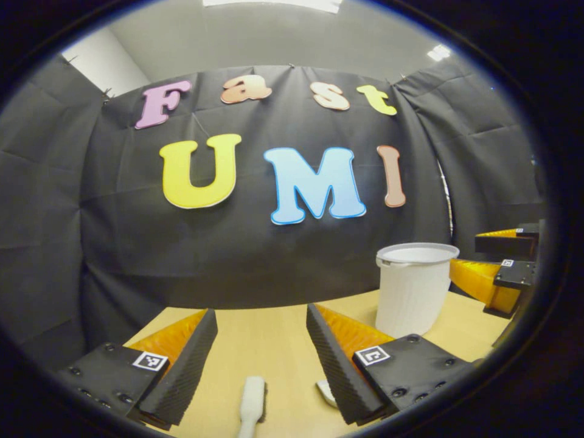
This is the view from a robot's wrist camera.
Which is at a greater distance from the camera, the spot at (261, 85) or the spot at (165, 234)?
Between the spot at (261, 85) and the spot at (165, 234), the more distant from the lens is the spot at (261, 85).
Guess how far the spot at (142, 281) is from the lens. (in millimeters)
Judging by eye, the spot at (142, 281) is 620 mm from the camera.
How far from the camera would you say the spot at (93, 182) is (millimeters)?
In this image, the depth of the spot at (93, 182) is roughly 580 mm.
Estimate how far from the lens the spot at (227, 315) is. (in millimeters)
Seen from the camera, the spot at (227, 315) lies at a depth of 632 mm.
